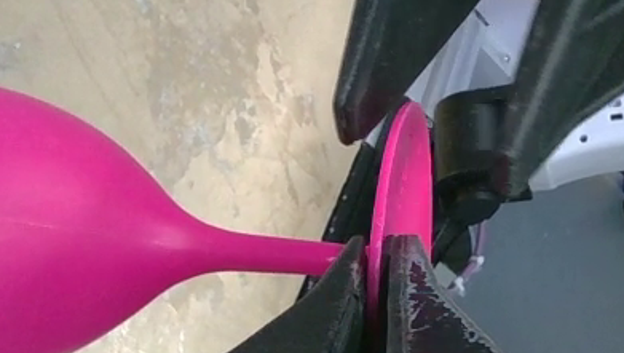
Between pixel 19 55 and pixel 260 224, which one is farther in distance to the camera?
pixel 260 224

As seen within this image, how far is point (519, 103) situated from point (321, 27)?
49.2 cm

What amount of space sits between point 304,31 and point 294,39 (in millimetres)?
16

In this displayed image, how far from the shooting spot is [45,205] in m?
0.157

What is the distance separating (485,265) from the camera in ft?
2.079

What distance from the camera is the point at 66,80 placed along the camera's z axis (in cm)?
44.9

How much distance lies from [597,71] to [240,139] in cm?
38.3

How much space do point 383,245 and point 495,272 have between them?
530mm

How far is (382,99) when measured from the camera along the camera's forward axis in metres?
0.161

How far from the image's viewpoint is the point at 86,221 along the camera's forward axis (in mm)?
160

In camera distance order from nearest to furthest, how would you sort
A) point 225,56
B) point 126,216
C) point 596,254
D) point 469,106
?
point 126,216 < point 469,106 < point 225,56 < point 596,254

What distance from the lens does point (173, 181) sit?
0.473 metres

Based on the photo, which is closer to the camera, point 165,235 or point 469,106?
point 165,235

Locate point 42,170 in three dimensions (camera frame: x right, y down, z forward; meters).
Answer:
(-0.056, -0.002, 0.157)

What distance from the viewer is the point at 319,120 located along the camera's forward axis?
1.876ft

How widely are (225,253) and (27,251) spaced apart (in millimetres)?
41

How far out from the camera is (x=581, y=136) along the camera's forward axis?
17.55 inches

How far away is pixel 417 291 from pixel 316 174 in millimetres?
442

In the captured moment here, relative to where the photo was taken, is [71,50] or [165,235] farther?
[71,50]

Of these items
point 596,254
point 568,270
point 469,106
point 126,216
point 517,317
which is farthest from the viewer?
point 596,254

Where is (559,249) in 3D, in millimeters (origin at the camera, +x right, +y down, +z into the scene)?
(269, 81, 721)

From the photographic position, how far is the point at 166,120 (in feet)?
1.587

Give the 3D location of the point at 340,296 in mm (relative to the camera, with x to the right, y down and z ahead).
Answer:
(5, 19, 110)
